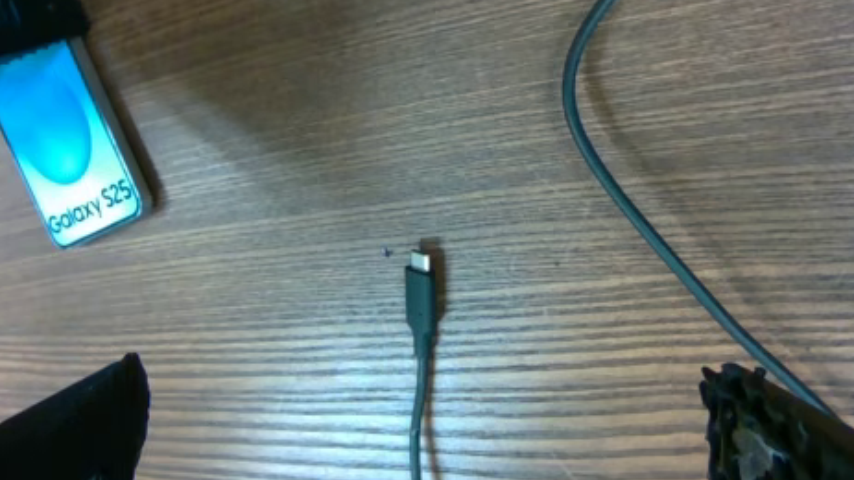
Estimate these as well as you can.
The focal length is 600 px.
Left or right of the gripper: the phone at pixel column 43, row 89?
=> left
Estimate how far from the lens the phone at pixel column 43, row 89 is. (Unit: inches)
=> 10.1 in
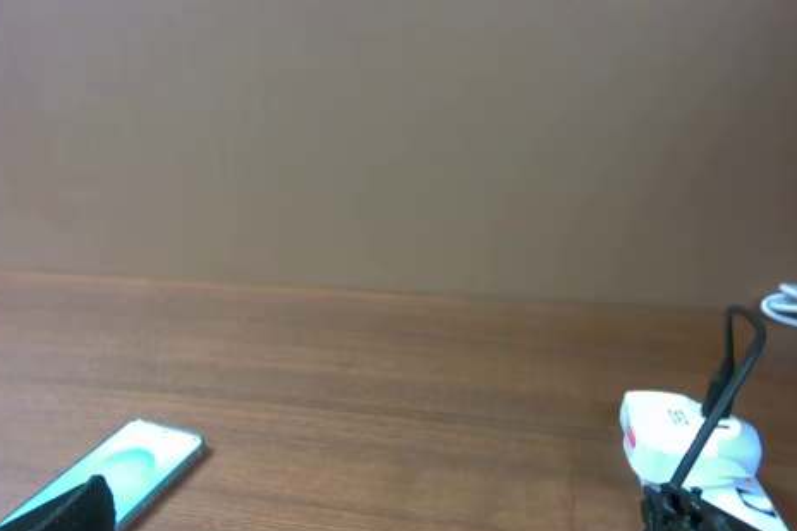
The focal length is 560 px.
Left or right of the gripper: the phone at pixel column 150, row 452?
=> left
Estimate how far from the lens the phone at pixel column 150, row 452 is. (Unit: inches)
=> 14.9 in
